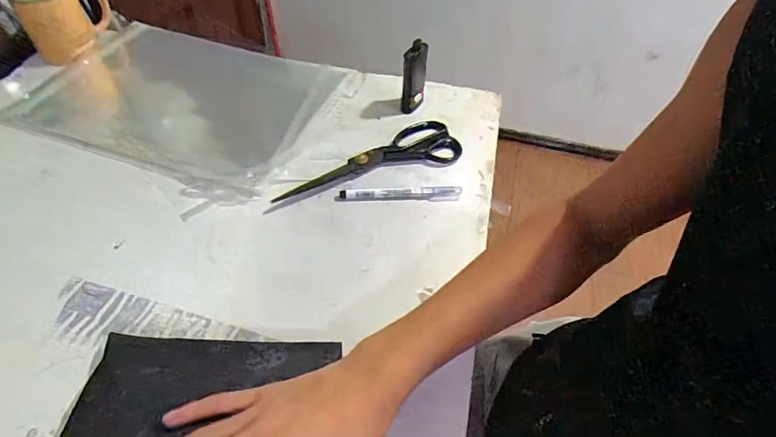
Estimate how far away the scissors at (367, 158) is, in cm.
56.9
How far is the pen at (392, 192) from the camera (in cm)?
54.0
